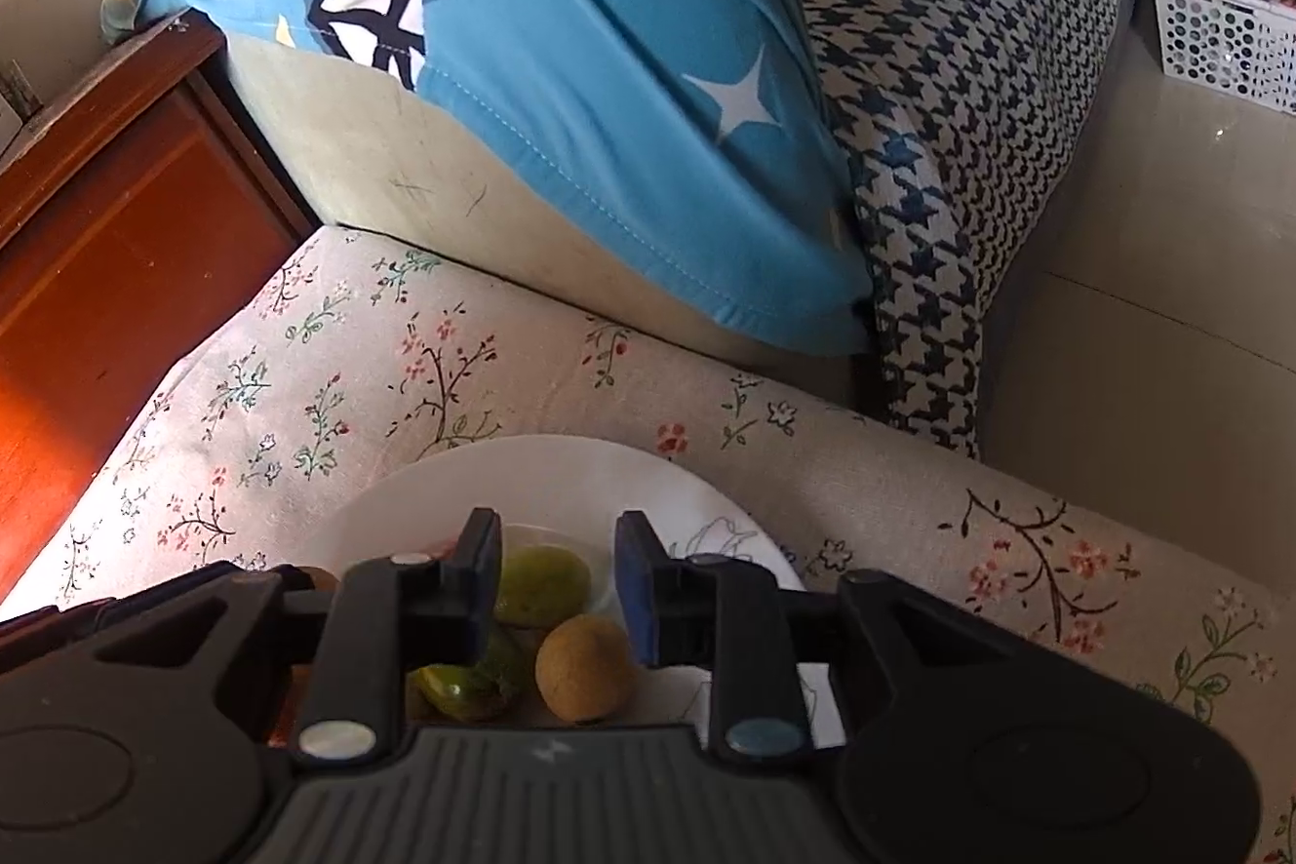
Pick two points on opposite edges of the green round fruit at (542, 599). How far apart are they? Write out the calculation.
Real span ≈ 2.4 cm
Edges: (538, 631), (551, 545)
Span in the image = sqrt((551 - 538)^2 + (631 - 545)^2) = 87 px
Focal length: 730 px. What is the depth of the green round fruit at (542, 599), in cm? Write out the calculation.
Distance = focal length * real span / span in the image = 730 * 2.4 / 87 = 20.1 cm
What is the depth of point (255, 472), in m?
0.307
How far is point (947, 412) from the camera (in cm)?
27.8
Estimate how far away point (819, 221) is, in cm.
20.6
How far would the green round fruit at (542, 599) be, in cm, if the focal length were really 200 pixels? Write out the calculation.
Distance = focal length * real span / span in the image = 200 * 2.4 / 87 = 5.5 cm
